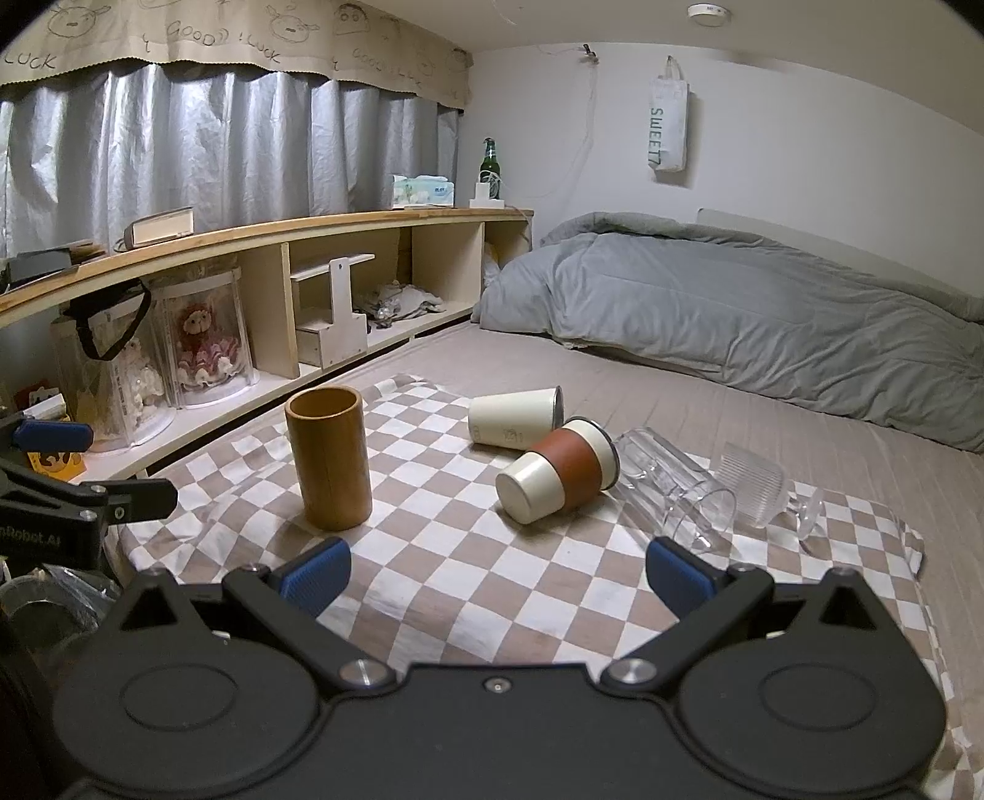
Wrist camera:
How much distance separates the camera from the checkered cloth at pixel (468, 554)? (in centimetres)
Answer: 39.6 cm
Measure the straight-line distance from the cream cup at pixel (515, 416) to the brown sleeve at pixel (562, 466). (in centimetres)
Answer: 11.7 cm
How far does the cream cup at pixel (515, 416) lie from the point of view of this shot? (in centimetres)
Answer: 52.2 cm
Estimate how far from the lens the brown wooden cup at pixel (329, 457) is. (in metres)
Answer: 0.376 m
